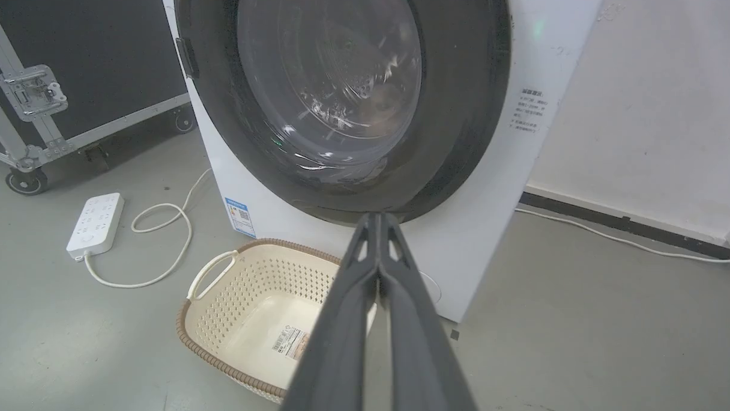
Operator: What's the depth to the surface at (215, 123) in centimeters?
Robot: about 53.1 cm
Operator: Estimate depth: the surface at (641, 250). Measure in centimeters.
Robot: about 80.8 cm
Operator: Am I right that the surface at (135, 127) is closer to the camera than the surface at (170, 301), or not? True or false?
Robot: false
Operator: Need the closer of the surface at (57, 248) and the surface at (505, 347) to the camera.
Robot: the surface at (505, 347)
Operator: how far apart the surface at (135, 127) and the surface at (170, 301)
Measure in centimeters.
Robot: about 109.7 cm
Operator: Distance, the surface at (641, 250) to the surface at (602, 332) in centimeters?
Robot: about 36.9 cm
